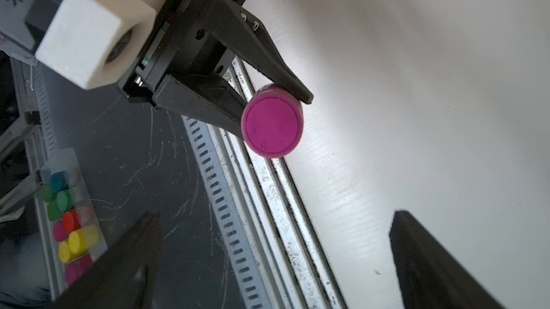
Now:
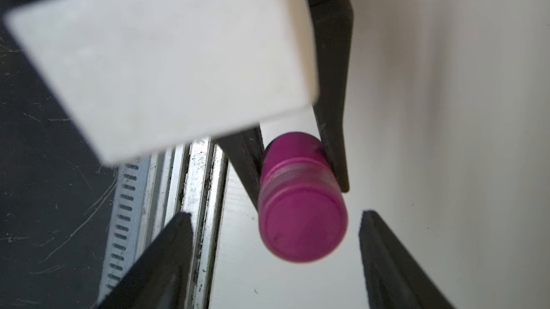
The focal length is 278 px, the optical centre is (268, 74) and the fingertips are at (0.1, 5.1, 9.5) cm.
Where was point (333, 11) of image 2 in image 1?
[211, 3]
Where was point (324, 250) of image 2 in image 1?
[295, 139]
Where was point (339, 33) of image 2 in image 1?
[223, 10]
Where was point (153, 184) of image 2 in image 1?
[252, 236]
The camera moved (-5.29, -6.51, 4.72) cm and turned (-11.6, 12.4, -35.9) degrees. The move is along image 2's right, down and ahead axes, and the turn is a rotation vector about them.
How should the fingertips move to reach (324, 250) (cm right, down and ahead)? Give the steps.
Match in image 1: (295, 139)
Lens distortion: small
With the camera's turn undone = (295, 139) rotated by (11.6, -12.4, 35.9) degrees = (213, 71)
Disparity in y = 71 - 250 = -179 px
Pixels from centre = 71 - 74 = -3 px
Depth = (focal length · move down - pixels from centre · move ahead) / disparity = (278 · (-6.51) - (-3) · 4.72) / (-179) = (-1809.78 - (-14.16)) / (-179) = -1795.62 / (-179) = 10.0 cm
Right of the camera ≈ 2.0 cm
Down from the camera ≈ 5.9 cm
Offset = (right, down, depth) - fingertips = (2.0, 5.9, 10.0) - (0.1, 5.1, 9.5) = (1.9, 0.8, 0.5) cm
Between the fingers? maybe
